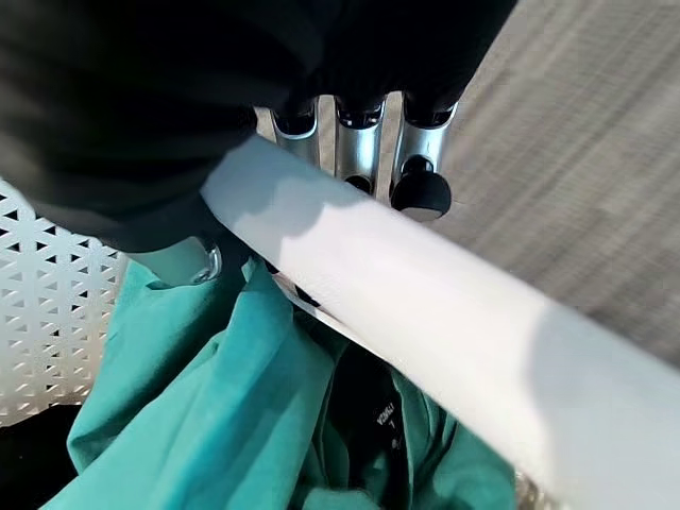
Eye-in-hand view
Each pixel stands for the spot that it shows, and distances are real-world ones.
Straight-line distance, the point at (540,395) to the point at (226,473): 3 inches.
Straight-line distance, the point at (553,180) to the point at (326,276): 31 inches.
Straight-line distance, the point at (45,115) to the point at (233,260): 2 inches.
